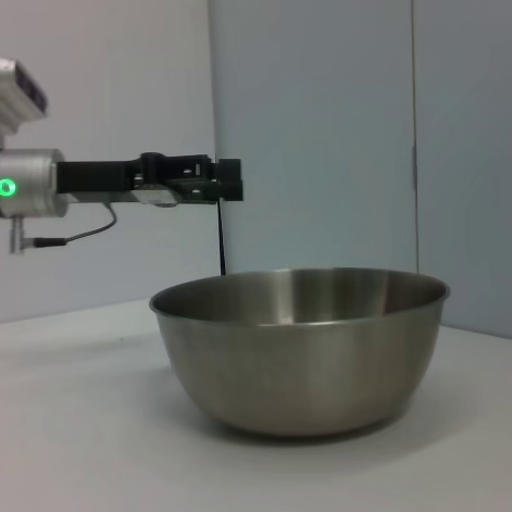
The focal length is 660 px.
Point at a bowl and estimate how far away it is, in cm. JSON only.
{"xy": [317, 352], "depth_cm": 39.3}
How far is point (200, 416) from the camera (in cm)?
49.1
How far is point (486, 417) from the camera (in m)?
0.47
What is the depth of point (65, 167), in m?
0.53
